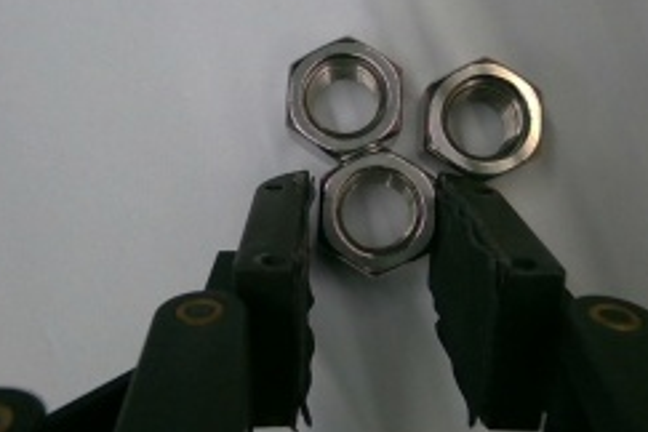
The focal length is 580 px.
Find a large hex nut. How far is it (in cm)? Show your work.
Position in the image: (345, 62)
Edge pixels: (289, 98), (401, 98)
Size in pixels = 401 - 289 = 112 px
Real size ≈ 2.2 cm
Depth = focal length · real size / size in pixels = 580 · 2.2 / 112 = 11.4 cm
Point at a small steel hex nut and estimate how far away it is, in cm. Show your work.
Position in the image: (380, 169)
Edge pixels: (377, 153), (377, 273)
Size in pixels = 273 - 153 = 120 px
Real size ≈ 2.0 cm
Depth = focal length · real size / size in pixels = 580 · 2.0 / 120 = 9.7 cm
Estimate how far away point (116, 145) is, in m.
0.119
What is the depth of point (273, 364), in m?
0.072
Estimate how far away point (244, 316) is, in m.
0.067
